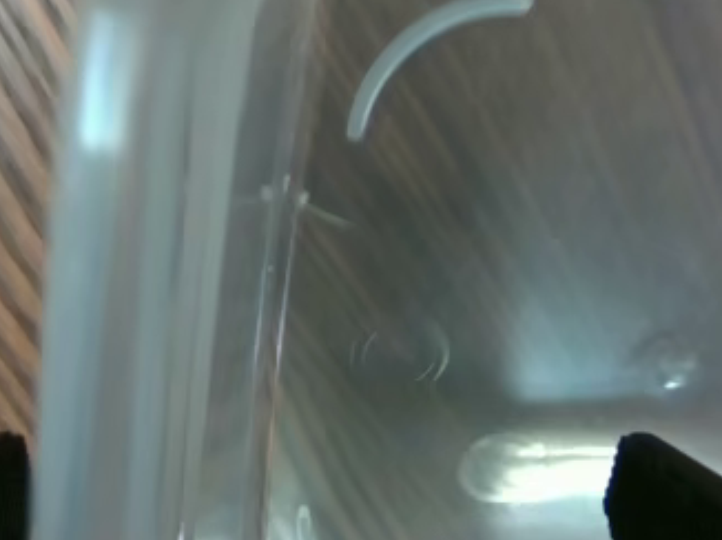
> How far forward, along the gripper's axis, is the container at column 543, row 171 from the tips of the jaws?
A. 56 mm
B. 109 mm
A
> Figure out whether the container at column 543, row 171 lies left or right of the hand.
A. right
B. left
A
